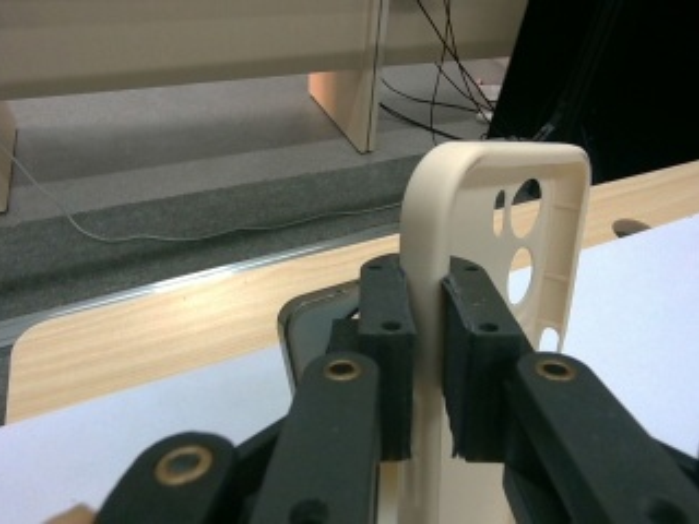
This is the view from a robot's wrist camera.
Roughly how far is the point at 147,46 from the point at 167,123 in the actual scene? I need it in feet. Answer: 2ft
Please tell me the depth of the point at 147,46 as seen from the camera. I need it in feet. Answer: 4ft
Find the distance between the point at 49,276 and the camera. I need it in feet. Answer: 4ft
